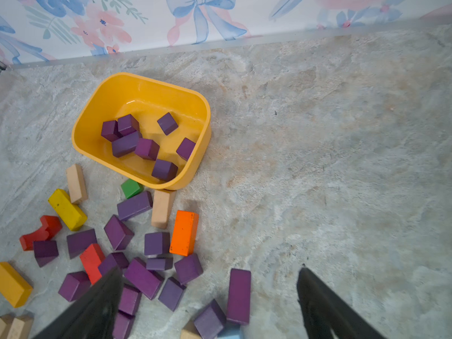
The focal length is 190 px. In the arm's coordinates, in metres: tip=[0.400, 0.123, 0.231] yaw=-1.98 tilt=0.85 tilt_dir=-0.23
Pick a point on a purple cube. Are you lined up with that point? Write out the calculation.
Purple cube: at (76, 285)
Where the gripper would land if it went straight down: (241, 258)
Gap right in the picture ≈ -0.264 m
Gap up in the picture ≈ -0.042 m
Picture right, in the arm's axes = (cos(yaw), sin(yaw)) = (cos(-1.98), sin(-1.98)) = (-0.398, -0.917)
Picture up, in the arm's axes = (-sin(yaw), cos(yaw)) = (0.917, -0.398)
Move = gap right × picture right + gap up × picture up = -0.264 × (-0.398, -0.917) + (-0.042) × (0.917, -0.398) = (0.067, 0.259) m
New position = tip + move = (0.400, 0.123) + (0.067, 0.259) = (0.467, 0.382) m
Distance to move = √(0.067² + 0.259²) = 0.268 m
Lined up (within 0.02 m)? 0.268 ≥ 0.02, so no
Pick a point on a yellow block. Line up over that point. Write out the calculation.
Yellow block: at (70, 213)
Where the gripper would land if it went straight down: (241, 258)
Gap right in the picture ≈ -0.318 m
Gap up in the picture ≈ 0.067 m
Picture right, in the arm's axes = (cos(yaw), sin(yaw)) = (cos(-1.98), sin(-1.98)) = (-0.398, -0.917)
Picture up, in the arm's axes = (-sin(yaw), cos(yaw)) = (0.917, -0.398)
Move = gap right × picture right + gap up × picture up = -0.318 × (-0.398, -0.917) + 0.067 × (0.917, -0.398) = (0.188, 0.265) m
New position = tip + move = (0.400, 0.123) + (0.188, 0.265) = (0.588, 0.388) m
Distance to move = √(0.188² + 0.265²) = 0.325 m
Already lined up (within 0.02 m)? 0.325 ≥ 0.02, so no
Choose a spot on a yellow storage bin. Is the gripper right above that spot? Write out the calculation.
Yellow storage bin: at (128, 93)
Where the gripper would land if it went straight down: (241, 258)
Gap right in the picture ≈ -0.222 m
Gap up in the picture ≈ 0.296 m
Picture right, in the arm's axes = (cos(yaw), sin(yaw)) = (cos(-1.98), sin(-1.98)) = (-0.398, -0.917)
Picture up, in the arm's axes = (-sin(yaw), cos(yaw)) = (0.917, -0.398)
Move = gap right × picture right + gap up × picture up = -0.222 × (-0.398, -0.917) + 0.296 × (0.917, -0.398) = (0.360, 0.086) m
New position = tip + move = (0.400, 0.123) + (0.360, 0.086) = (0.760, 0.209) m
Distance to move = √(0.360² + 0.086²) = 0.370 m
Lined up (within 0.02 m)? 0.370 ≥ 0.02, so no
